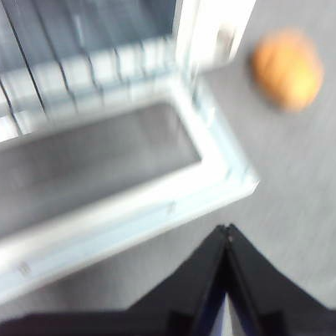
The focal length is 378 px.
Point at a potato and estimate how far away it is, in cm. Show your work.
Position in the image: (287, 70)
Opposite edges: (270, 34), (305, 106)
Size in pixels = sqrt((305 - 270)^2 + (106 - 34)^2) = 80 px
Actual size: about 9.2 cm
Distance = focal length * actual size / size in pixels = 378 * 9.2 / 80 = 43.5 cm
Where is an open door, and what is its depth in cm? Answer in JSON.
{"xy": [94, 169], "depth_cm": 37.9}
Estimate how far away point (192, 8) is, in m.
0.343
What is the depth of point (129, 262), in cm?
35.4
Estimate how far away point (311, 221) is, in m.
0.410
